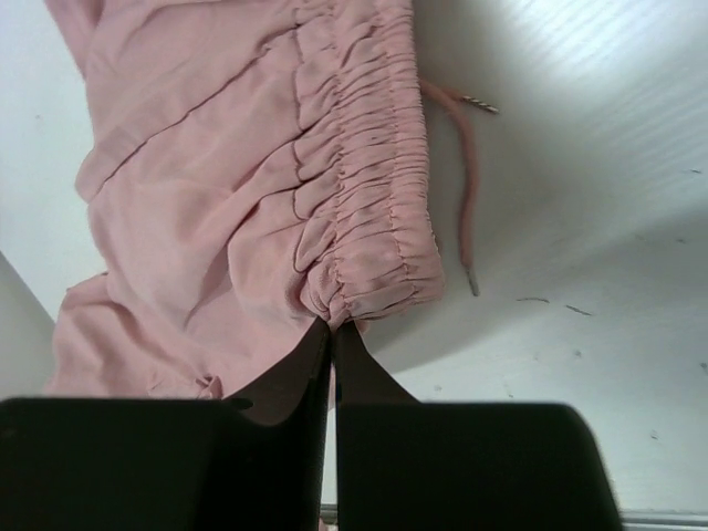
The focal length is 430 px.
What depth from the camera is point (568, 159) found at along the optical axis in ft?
0.60

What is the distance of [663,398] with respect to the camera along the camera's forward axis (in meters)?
0.21

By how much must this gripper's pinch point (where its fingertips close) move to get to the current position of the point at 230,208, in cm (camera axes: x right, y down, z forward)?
(-5.1, -4.6, 5.3)

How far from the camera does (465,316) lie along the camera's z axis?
0.25 m

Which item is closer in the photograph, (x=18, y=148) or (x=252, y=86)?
(x=252, y=86)

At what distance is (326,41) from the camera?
16.5 cm

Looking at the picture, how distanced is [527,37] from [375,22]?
63 mm

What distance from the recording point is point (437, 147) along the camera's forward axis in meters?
0.21

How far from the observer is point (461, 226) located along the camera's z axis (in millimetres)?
224

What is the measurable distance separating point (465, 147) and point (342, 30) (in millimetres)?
79

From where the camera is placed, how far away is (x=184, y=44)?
0.683 ft

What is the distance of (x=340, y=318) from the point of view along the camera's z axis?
0.14 meters

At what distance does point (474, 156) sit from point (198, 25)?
14.4 centimetres

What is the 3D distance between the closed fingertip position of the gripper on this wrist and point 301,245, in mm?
35

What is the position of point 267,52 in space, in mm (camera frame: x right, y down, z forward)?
(-37, -94, 185)

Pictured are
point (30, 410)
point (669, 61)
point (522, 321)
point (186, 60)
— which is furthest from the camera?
point (522, 321)

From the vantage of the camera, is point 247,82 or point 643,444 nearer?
point 247,82

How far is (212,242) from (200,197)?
0.91 inches

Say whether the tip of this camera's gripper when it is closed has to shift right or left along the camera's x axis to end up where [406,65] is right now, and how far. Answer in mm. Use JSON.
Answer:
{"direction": "right", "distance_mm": 25}

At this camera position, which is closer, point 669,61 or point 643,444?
point 669,61

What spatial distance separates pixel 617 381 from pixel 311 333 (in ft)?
0.58

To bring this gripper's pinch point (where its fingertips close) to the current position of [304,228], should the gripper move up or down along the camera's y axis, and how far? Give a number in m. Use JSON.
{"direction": "up", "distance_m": 0.034}

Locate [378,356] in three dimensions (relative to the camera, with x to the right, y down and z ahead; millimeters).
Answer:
(18, 61, 311)

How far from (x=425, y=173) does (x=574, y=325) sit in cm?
12.5

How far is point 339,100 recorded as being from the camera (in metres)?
0.16

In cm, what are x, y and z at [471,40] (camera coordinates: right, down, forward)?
(5.0, -9.9, 18.3)

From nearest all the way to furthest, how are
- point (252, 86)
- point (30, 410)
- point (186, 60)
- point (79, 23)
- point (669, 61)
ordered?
point (30, 410) → point (669, 61) → point (252, 86) → point (186, 60) → point (79, 23)
